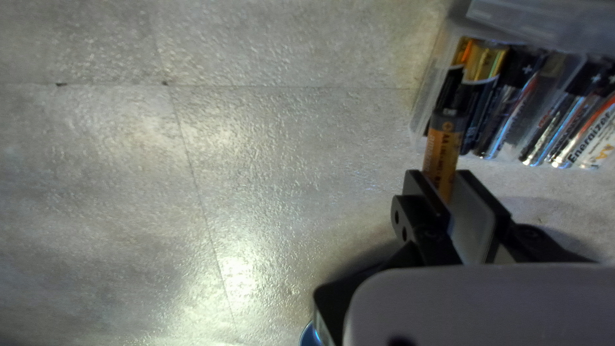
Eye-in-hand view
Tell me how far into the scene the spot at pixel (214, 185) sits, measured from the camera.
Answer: The depth is 8 inches.
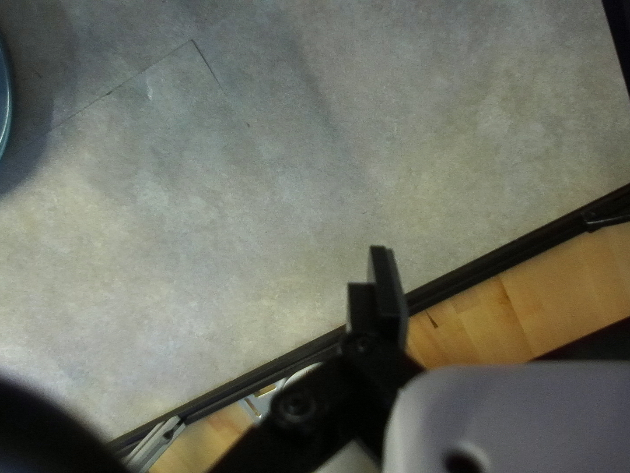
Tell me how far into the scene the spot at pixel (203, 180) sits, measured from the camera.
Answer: The depth is 16 inches.
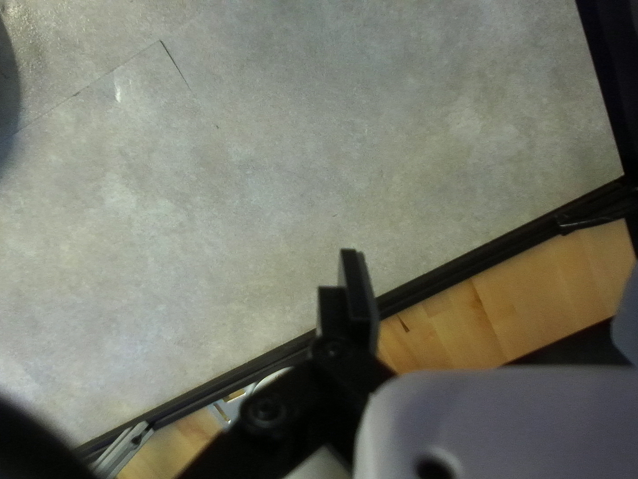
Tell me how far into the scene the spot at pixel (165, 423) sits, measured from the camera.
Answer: The depth is 19 inches.
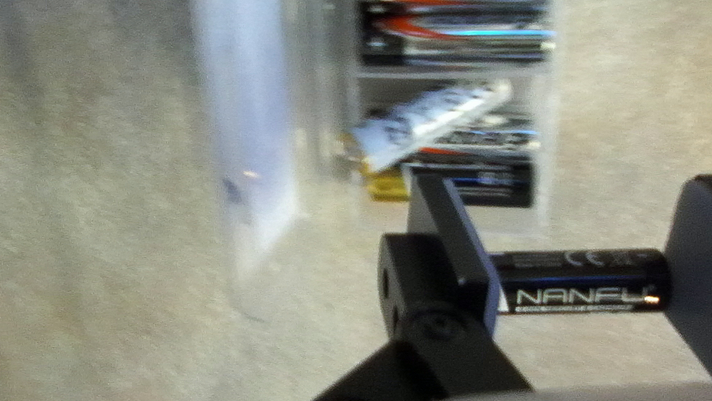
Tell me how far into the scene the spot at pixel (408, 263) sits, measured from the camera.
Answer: The depth is 5 inches.
